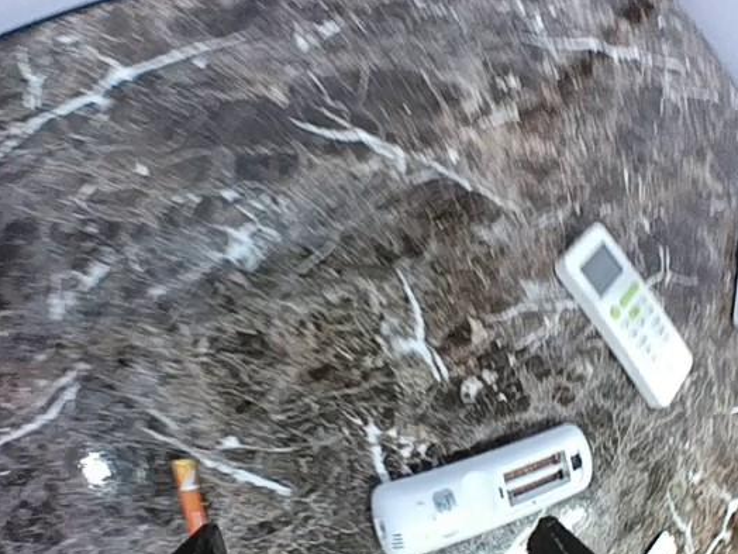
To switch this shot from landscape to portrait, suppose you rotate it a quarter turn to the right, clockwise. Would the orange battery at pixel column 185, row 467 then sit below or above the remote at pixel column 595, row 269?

above

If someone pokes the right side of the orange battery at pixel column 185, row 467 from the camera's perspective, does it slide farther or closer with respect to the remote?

farther

